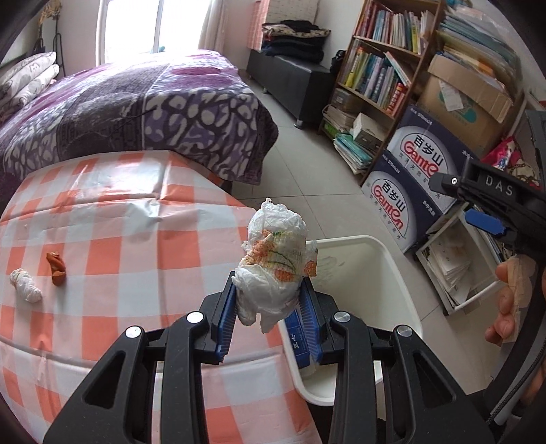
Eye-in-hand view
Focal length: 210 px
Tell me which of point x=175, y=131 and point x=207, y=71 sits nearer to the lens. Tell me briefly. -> From the camera's viewpoint, the closer of point x=175, y=131 and point x=207, y=71 is point x=175, y=131.
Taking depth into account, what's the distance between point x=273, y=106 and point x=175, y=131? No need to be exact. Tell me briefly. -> In the real scene, point x=273, y=106 and point x=175, y=131 are separated by 119cm, point to point.
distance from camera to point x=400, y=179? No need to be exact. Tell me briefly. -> Along the camera's viewing axis, point x=400, y=179 is 68cm out.
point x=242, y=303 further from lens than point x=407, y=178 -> no
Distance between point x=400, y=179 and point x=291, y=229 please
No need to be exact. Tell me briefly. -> The distance of point x=400, y=179 from point x=291, y=229 is about 76cm.
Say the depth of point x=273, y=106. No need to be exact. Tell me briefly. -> From where the picture was taken, point x=273, y=106 is about 136cm away.
